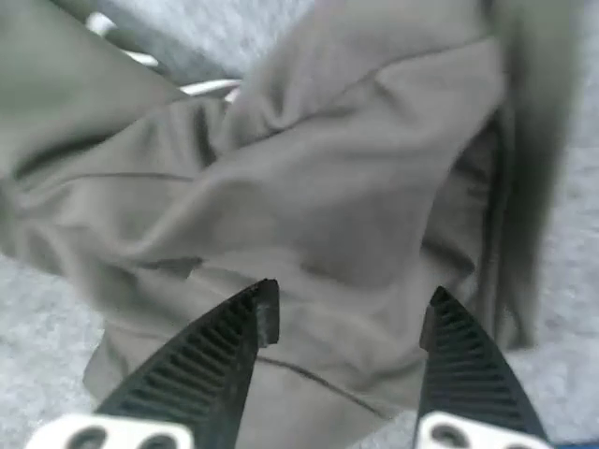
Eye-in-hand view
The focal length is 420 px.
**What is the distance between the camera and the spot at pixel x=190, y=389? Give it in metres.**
0.087

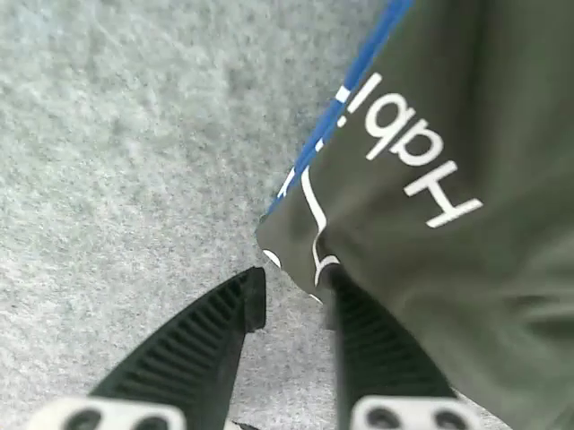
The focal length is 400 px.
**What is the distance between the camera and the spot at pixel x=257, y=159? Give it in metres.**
0.164

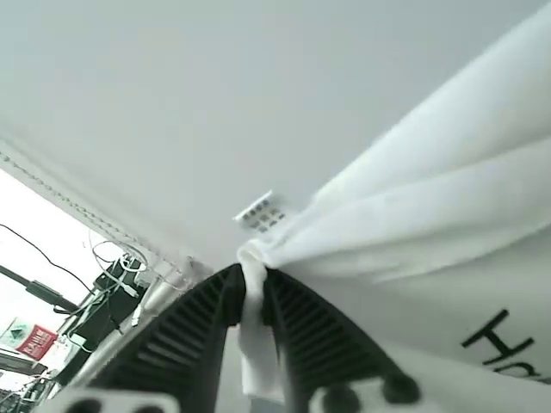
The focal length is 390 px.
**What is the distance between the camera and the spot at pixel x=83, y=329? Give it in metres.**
0.799

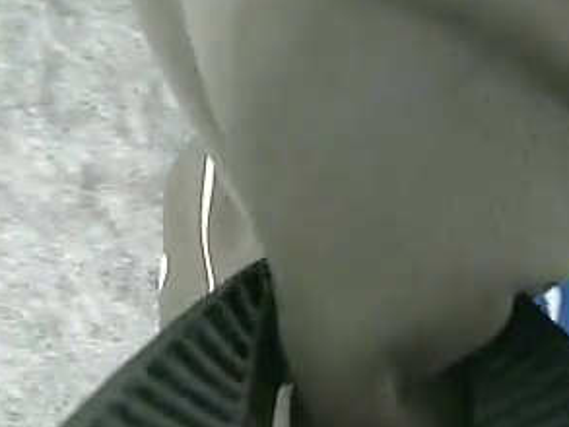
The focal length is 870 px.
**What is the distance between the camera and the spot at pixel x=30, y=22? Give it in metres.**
0.239

